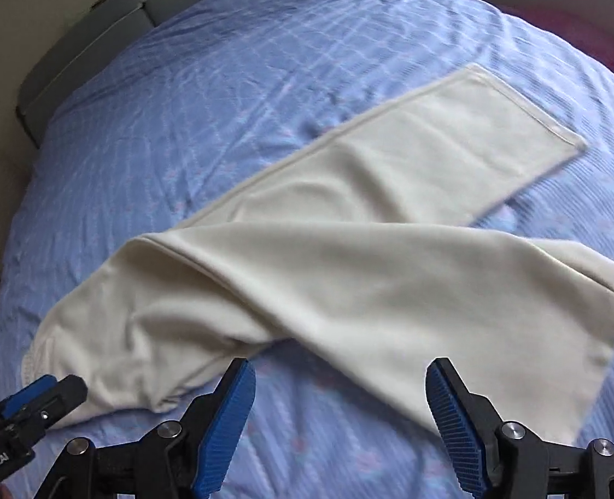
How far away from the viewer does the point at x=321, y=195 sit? 0.401 m
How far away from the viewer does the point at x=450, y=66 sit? 0.459 m
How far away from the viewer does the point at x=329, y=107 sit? 0.492 m
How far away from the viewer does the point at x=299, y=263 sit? 0.366 m
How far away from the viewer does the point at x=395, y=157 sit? 0.392 m
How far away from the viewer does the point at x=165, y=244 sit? 0.390 m
